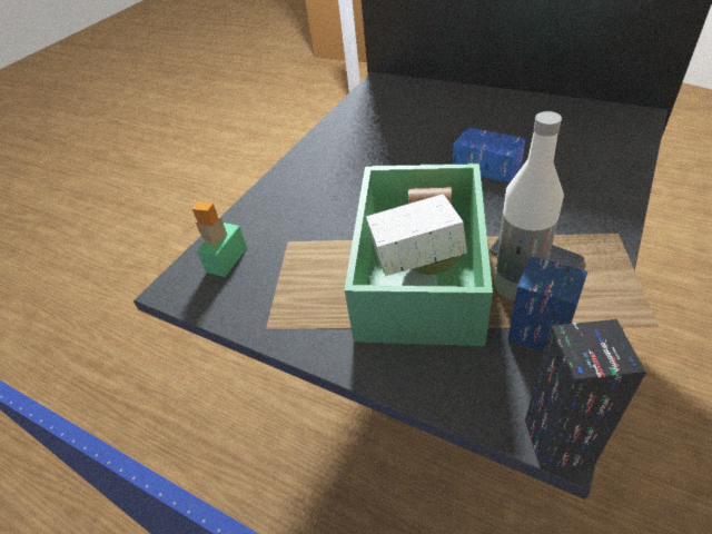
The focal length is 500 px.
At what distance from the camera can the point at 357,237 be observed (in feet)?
2.52

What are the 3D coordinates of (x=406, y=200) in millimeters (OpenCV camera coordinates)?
(95, -124, 933)

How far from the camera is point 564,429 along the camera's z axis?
1.776 ft

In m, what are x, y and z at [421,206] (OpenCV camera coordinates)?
(0.100, -0.093, 0.765)

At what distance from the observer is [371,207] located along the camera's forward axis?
90.6 centimetres

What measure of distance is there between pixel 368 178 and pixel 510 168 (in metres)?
0.31

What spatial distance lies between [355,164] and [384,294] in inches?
20.22

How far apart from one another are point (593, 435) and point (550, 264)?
0.763ft

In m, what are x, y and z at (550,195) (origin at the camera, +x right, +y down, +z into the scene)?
(0.257, -0.095, 0.661)

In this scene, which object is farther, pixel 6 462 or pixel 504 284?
pixel 6 462

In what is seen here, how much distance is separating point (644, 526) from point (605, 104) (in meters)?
1.07

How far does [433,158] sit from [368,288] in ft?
1.71

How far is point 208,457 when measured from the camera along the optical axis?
153.3cm

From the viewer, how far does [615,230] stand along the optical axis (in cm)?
89.0

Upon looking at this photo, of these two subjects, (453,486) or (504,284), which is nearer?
(504,284)

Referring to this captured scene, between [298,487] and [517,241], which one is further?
[298,487]

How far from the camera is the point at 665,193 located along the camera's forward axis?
2.18 metres

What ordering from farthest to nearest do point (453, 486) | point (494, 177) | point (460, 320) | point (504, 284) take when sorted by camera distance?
point (453, 486) > point (494, 177) > point (504, 284) > point (460, 320)

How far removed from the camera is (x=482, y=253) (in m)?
0.72

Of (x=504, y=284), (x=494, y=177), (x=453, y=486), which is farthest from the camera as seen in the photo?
(x=453, y=486)

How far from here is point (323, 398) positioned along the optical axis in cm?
163.6

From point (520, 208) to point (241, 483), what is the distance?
3.944 ft

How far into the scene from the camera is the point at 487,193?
100.3 cm
